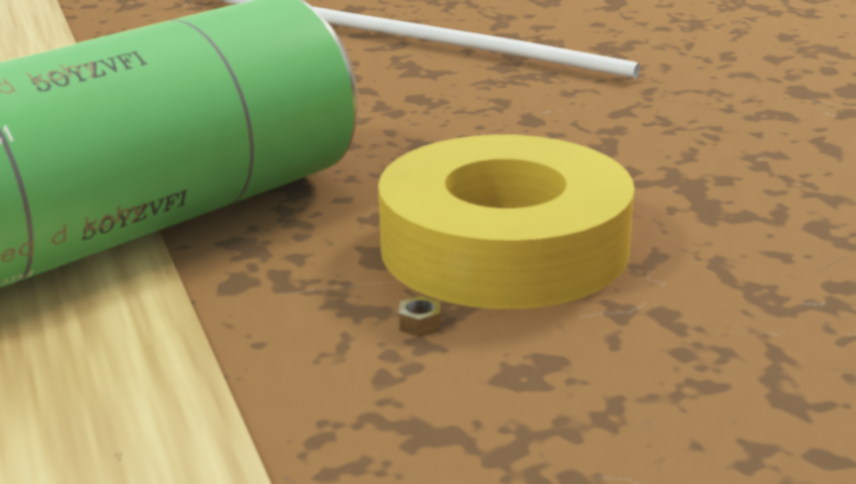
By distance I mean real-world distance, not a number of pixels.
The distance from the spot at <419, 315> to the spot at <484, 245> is 2.3 cm.
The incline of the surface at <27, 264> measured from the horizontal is 55 degrees.
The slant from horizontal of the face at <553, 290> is 90 degrees.
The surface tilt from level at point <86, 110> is 47 degrees.
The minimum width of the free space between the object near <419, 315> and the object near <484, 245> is 0.8 cm.
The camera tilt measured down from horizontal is 27 degrees.
